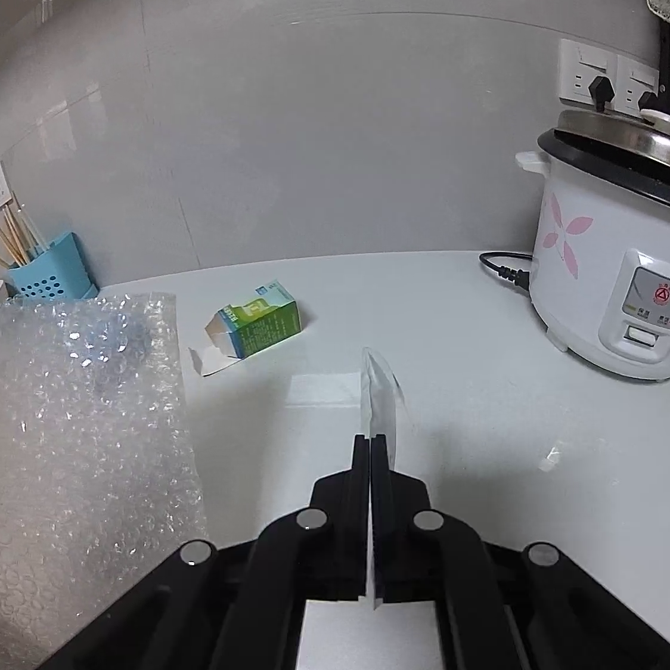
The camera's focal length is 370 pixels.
The nearer to the camera, of the green carton and the white rice cooker, is the white rice cooker.
Based on the photo, the length of the green carton is estimated at 9.3 cm.
The direct distance between the green carton seen at [242, 331] and the white rice cooker seen at [649, 228] works out to 36.4 cm.
